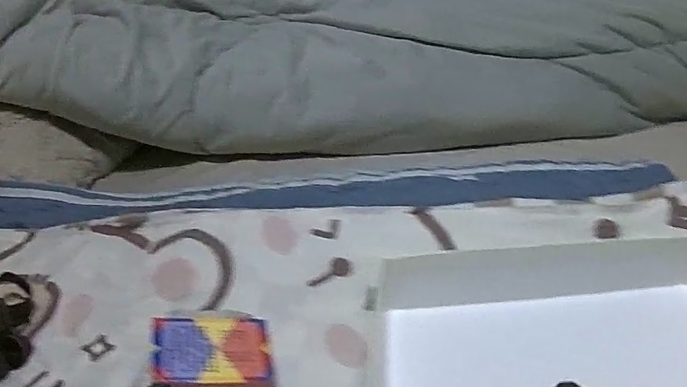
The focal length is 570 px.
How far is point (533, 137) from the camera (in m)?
0.672
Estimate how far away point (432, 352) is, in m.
0.419
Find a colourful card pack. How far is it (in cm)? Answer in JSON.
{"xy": [209, 356], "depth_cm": 39.5}
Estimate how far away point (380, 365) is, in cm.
39.3
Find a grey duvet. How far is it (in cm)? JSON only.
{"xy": [524, 20], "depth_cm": 66.3}
